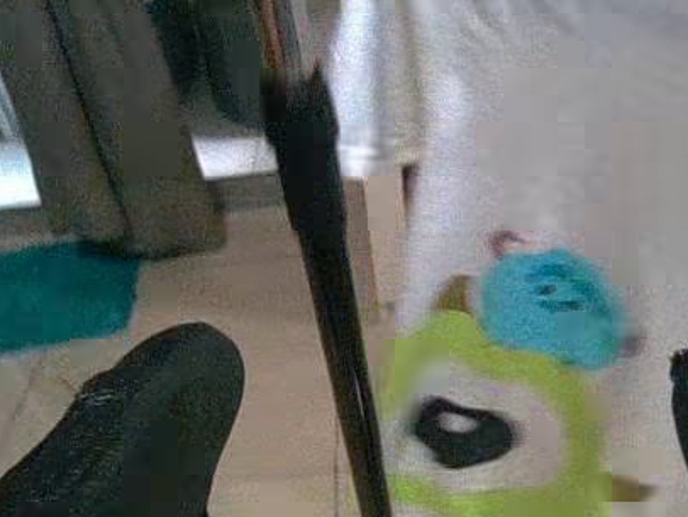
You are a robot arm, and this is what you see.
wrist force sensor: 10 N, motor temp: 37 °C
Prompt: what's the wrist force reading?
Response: 10 N

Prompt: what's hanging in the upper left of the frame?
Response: A grey-brown curtain

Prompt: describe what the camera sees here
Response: A blurry indoor view with a long dark stick-like object in the middle, a pale floor and curtain on the left, and bright green and blue shapes on white fabric on the right.

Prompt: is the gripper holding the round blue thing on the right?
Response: No, it isn't

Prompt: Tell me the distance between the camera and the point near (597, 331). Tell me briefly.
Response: I'd say 16.3 in.

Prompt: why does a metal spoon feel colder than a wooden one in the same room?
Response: Metal conducts heat away from your hand faster than wood does.

